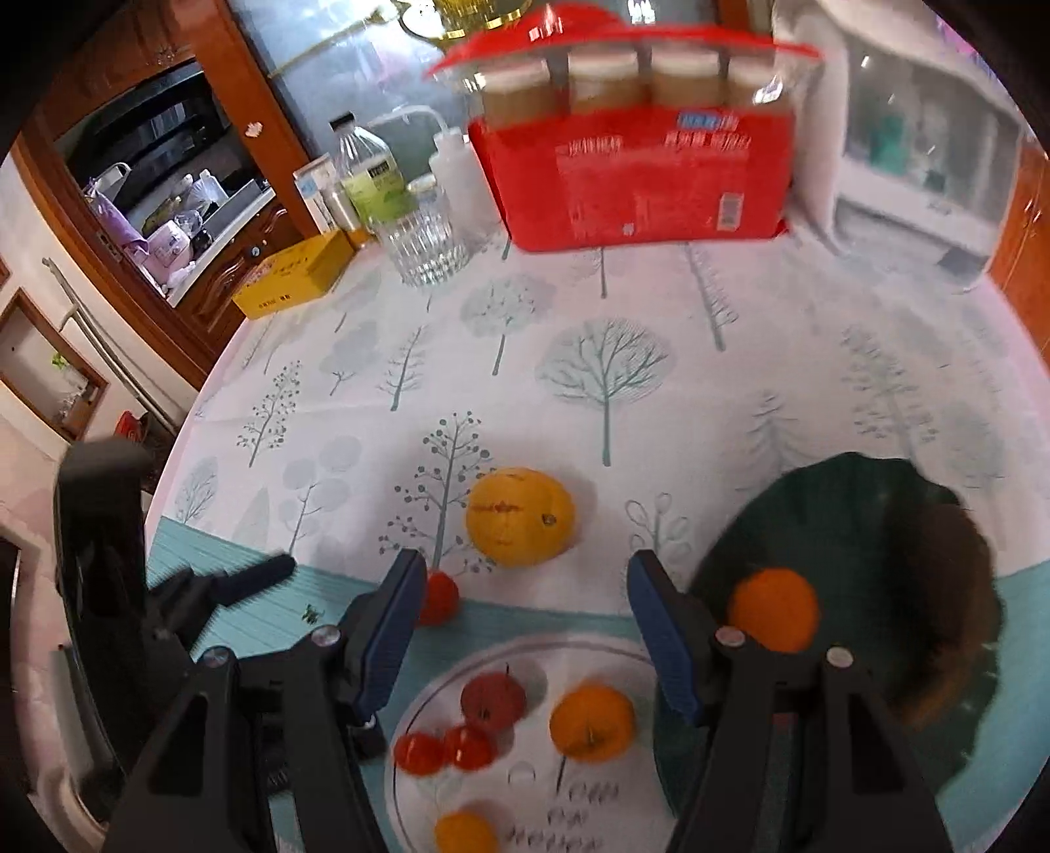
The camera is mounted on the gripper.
> Would the dark green plate at pixel <852, 512> be on the left or right hand side of a person facing the camera head-on?
left
> With two side-by-side cameras at this spot, which would have the bigger pixel offset between views: the bottle at pixel <367, 174> or the yellow fruit at pixel <520, 516>?
the yellow fruit
> Sorting detections by x ascending, would the dark green plate at pixel <852, 512> come before or after an object sitting exactly at the image centre?
after
